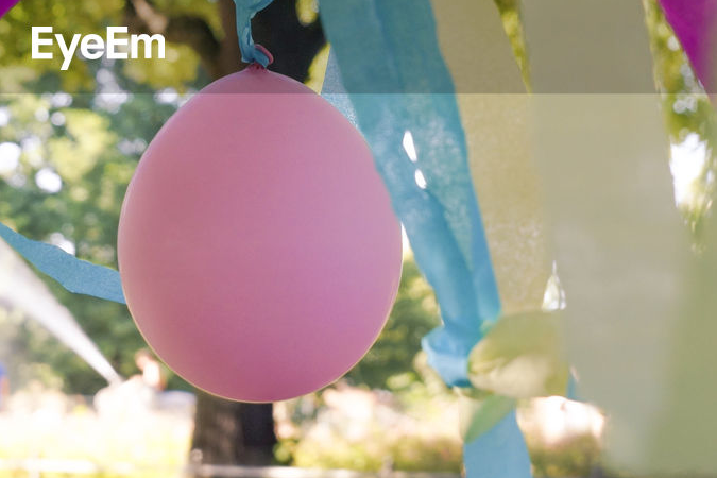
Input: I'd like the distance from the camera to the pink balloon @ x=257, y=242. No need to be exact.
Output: 5 feet
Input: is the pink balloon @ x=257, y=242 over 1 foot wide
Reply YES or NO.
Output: NO
